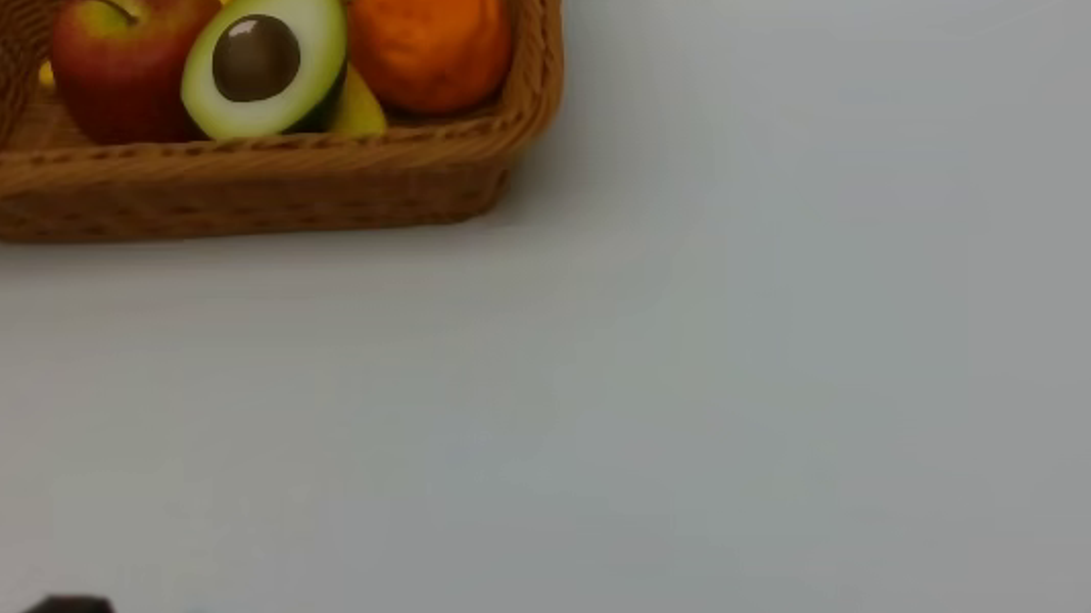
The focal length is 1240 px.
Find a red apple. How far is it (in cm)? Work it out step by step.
Pixel: (123, 35)
Opposite edges: (52, 40), (185, 64)
Size in the image = √((185 − 52)² + (64 − 40)²) = 135 px
True size ≈ 5.6 cm
Distance = focal length × true size / size in the image = 1240 × 5.6 / 135 = 51.4 cm
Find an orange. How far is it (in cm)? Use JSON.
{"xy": [428, 21], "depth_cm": 55.4}
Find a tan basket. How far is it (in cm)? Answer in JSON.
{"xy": [7, 160], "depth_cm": 49.8}
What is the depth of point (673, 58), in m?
0.637
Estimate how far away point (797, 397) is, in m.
0.486
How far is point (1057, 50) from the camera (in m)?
0.631
